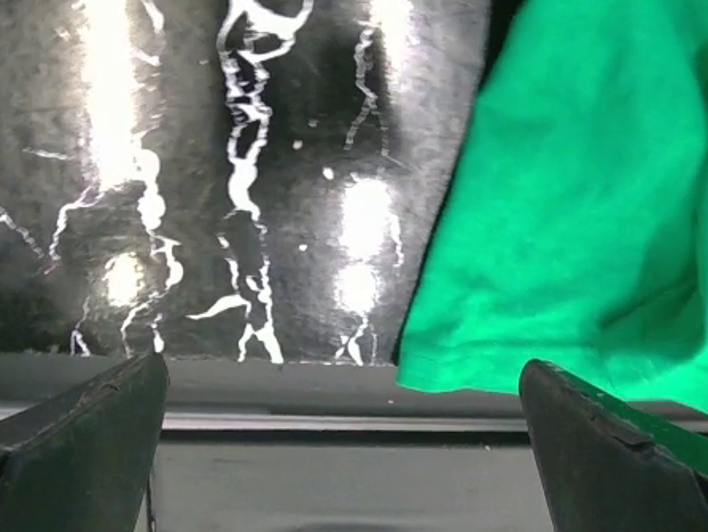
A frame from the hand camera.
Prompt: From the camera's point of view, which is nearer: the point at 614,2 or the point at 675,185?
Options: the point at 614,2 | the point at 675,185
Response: the point at 614,2

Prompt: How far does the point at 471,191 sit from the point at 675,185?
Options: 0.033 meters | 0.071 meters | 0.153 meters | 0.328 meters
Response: 0.071 meters

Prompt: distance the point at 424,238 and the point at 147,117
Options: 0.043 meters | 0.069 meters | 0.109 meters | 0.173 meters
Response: 0.109 meters

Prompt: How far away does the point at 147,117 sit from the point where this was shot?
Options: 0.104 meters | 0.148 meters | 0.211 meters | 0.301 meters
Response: 0.211 meters

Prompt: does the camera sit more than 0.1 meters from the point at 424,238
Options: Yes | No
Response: Yes

